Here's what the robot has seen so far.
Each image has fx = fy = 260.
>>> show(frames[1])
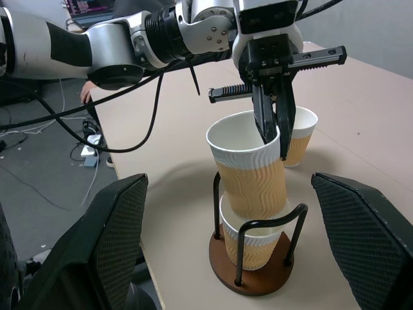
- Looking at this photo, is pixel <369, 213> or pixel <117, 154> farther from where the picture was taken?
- Pixel <117, 154>, by depth.
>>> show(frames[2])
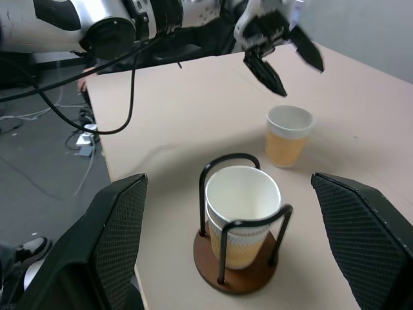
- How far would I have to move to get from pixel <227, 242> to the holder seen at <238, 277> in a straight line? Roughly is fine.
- ~70 mm
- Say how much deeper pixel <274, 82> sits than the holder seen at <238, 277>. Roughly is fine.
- Estimated 63 mm.
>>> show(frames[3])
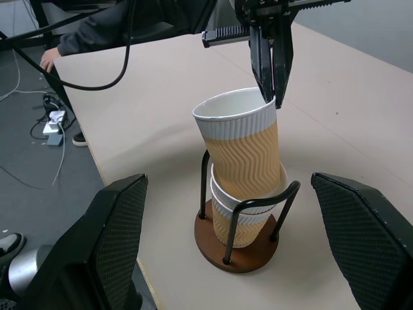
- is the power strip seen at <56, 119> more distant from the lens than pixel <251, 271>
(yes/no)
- Yes.
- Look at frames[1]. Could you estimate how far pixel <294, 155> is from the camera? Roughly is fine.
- The camera is 416 mm from pixel <294, 155>.
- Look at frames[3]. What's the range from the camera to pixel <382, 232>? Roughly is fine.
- About 64 mm.
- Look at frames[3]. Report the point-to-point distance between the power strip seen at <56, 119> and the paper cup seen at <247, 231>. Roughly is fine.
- It comes to 1648 mm.
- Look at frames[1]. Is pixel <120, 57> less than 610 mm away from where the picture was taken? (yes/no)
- Yes.
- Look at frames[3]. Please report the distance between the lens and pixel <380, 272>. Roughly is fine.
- Pixel <380, 272> sits about 65 mm away.
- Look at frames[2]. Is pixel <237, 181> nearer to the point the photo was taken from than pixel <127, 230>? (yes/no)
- No.
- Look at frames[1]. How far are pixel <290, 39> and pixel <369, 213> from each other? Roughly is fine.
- The distance is about 197 mm.
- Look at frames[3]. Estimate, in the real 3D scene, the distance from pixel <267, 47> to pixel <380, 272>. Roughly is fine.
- My estimate is 186 mm.
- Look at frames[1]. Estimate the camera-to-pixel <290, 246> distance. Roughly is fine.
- About 277 mm from the camera.
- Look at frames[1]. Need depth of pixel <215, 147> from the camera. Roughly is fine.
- 206 mm from the camera.
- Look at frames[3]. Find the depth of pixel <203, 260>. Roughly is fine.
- I'd say 287 mm.
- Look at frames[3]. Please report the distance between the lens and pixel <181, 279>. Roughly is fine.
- Close to 272 mm.
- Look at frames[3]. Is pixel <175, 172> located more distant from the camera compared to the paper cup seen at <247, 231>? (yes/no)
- Yes.
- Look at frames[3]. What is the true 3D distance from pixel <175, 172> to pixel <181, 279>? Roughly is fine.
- It's about 151 mm.
